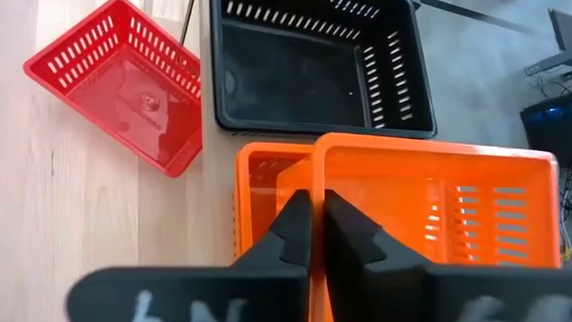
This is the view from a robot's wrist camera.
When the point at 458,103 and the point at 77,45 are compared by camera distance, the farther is the point at 458,103.
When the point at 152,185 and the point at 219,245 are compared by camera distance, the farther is the point at 152,185.
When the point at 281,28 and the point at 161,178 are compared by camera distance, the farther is the point at 161,178.
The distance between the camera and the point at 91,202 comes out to 292 mm.
